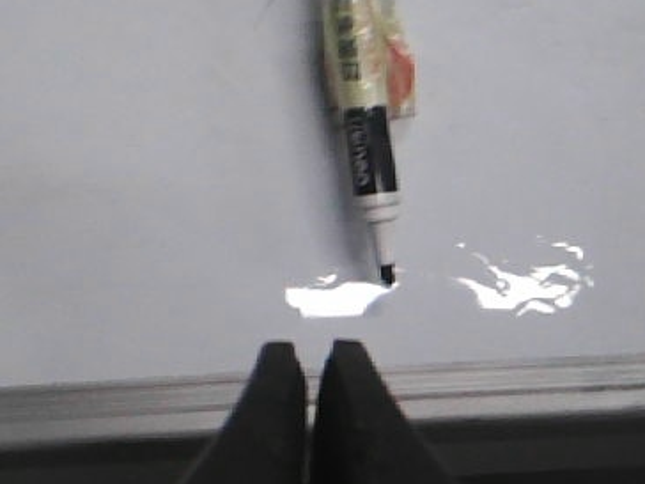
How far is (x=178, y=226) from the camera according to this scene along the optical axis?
0.286 meters

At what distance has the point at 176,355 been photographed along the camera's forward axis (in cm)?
28.6

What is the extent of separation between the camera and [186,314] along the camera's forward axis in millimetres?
286

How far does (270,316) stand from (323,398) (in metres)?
0.188

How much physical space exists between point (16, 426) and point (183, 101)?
11.4 cm

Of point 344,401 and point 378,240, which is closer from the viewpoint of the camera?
point 344,401

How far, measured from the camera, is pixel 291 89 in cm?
29.1

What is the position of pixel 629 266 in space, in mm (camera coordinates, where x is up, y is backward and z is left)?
(-8, -299, -104)

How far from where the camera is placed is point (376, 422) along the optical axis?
0.093 metres

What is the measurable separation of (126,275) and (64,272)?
0.064ft

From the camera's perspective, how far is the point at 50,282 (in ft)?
0.926

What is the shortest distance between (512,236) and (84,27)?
0.160 meters

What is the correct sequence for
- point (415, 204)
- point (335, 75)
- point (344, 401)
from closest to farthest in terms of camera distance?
point (344, 401)
point (335, 75)
point (415, 204)

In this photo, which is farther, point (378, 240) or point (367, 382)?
point (378, 240)

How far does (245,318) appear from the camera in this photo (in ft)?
0.944

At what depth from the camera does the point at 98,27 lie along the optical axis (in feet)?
0.937

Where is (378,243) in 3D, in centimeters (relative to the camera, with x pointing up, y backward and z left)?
(0.0, -27.4, -1.7)

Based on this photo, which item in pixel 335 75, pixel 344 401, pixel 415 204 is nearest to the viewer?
pixel 344 401

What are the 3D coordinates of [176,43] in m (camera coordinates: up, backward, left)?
(0.067, -0.288, 0.049)

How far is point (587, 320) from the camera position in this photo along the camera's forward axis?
298 millimetres

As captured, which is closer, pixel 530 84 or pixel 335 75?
pixel 335 75

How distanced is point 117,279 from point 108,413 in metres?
0.042

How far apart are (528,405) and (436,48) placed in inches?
4.80
